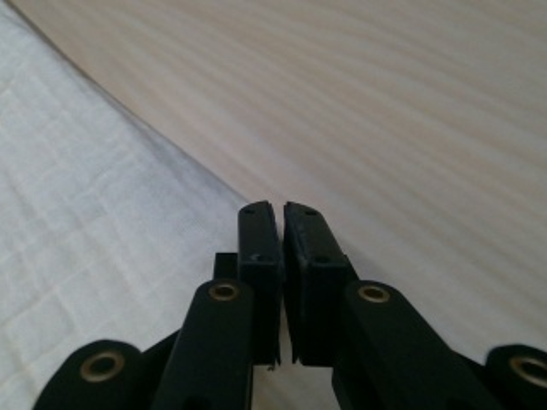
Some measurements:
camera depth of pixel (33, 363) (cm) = 10.8
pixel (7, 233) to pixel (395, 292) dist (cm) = 13.0
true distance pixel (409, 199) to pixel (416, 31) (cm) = 9.0
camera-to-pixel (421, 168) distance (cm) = 14.6
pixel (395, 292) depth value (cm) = 7.1
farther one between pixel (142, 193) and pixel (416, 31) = pixel (416, 31)
